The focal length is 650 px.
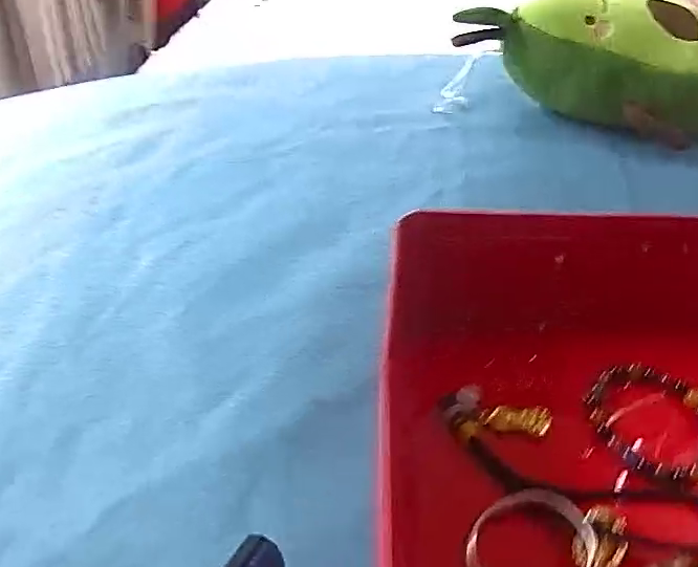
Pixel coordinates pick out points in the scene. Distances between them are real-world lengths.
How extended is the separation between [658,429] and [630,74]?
26.4 centimetres

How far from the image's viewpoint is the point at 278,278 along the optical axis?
0.34m

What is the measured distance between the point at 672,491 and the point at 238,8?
1.84 meters

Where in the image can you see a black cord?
(605, 542)

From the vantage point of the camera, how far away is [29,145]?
530mm

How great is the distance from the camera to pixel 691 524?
8.24 inches

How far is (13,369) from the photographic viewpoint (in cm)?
31.7

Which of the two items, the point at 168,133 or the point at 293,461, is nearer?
the point at 293,461

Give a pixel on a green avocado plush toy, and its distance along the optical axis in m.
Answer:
(615, 60), 0.396 m

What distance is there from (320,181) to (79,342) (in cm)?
17.9

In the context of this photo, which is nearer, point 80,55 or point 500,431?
point 500,431

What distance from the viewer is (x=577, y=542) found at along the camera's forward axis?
8.25 inches

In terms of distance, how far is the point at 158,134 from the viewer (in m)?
0.50

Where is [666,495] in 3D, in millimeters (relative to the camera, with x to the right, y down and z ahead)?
(122, 82, 219)

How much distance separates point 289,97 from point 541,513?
40.0 centimetres

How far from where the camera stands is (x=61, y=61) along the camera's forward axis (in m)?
1.65

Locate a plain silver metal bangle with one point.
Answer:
[526, 563]

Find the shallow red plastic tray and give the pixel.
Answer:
(416,317)

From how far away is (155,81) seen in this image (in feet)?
1.96

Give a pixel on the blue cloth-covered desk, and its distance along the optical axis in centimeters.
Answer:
(49, 317), 34.5 centimeters

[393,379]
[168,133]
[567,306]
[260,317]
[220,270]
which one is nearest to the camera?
[393,379]

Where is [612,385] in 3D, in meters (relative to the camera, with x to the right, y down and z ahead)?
(0.117, 0.044, 0.266)
